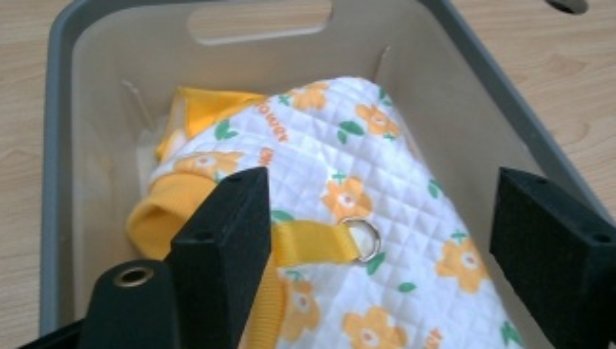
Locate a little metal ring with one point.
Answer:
(359, 236)

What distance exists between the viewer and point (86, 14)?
0.650 ft

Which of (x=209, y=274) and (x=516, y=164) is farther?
(x=516, y=164)

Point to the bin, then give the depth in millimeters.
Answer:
(59, 137), 157 millimeters

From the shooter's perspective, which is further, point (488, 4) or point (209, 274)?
point (488, 4)

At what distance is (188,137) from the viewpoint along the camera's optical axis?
0.242 meters

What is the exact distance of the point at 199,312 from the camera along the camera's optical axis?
7.5 centimetres

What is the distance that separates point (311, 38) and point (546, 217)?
20.5cm

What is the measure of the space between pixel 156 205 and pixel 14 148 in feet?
0.426

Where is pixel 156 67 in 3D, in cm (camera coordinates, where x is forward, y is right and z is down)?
(23.7, -8.4, -6.0)

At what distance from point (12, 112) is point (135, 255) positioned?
0.140m

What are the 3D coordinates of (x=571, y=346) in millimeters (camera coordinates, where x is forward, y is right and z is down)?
(71, 48, 32)

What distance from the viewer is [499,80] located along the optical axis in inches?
7.53

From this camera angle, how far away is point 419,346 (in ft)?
0.580

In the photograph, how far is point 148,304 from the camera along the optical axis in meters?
0.063

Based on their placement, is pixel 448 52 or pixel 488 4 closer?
pixel 448 52

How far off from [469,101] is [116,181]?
0.623 feet

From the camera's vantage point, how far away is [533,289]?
0.082 m

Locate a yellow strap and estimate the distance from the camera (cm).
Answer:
(308,239), 18.9 cm

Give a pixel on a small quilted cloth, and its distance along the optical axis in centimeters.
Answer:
(387, 260), 20.2 centimeters

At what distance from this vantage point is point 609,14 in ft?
1.268
